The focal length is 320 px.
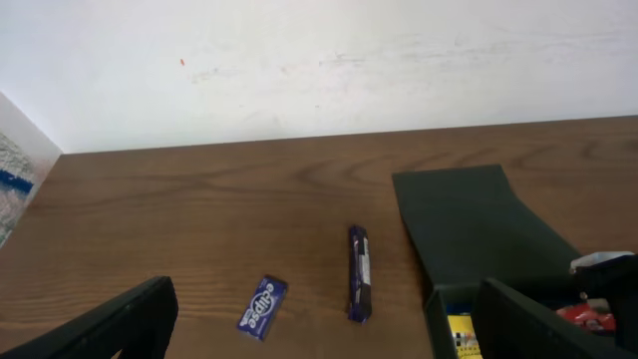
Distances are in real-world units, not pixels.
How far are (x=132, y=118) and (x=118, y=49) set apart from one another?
14.6 centimetres

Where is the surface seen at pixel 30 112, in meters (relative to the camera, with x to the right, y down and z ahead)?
(-0.570, -0.133, 0.626)

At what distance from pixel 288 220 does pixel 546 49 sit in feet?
1.80

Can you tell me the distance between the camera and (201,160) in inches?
25.52

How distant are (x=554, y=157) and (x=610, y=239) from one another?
0.560ft

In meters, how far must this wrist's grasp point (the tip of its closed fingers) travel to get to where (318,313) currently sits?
0.39

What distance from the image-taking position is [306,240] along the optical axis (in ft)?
1.72

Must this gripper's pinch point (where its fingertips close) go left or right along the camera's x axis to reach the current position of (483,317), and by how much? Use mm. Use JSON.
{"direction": "right", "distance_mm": 46}

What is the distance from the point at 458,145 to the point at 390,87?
0.568ft

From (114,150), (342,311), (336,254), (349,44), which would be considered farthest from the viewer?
(114,150)

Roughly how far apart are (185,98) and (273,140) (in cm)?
18.4

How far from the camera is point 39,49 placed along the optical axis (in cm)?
53.9

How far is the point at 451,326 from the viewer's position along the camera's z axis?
38.5cm

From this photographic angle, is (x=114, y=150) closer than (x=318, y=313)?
No

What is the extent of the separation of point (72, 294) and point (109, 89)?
361 mm

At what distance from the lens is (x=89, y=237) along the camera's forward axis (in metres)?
0.55

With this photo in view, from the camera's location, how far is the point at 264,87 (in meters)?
0.61

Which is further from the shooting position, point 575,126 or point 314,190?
point 575,126

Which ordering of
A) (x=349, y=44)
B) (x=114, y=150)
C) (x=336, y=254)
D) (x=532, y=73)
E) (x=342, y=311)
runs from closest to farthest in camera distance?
1. (x=342, y=311)
2. (x=336, y=254)
3. (x=349, y=44)
4. (x=532, y=73)
5. (x=114, y=150)

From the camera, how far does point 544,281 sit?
14.98 inches

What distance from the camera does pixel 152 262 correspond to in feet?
1.69

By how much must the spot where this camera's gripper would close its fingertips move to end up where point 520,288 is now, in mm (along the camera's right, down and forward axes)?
(238, 96, 288)

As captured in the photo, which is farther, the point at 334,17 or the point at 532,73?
the point at 532,73

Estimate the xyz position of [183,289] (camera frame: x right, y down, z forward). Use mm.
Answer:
(-208, 165, 485)

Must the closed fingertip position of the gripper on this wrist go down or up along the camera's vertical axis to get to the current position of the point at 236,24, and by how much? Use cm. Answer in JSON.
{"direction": "up", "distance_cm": 28.6}

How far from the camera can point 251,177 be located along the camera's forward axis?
24.09 inches

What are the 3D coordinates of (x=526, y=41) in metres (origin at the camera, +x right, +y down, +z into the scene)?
(0.357, -0.242, 0.559)
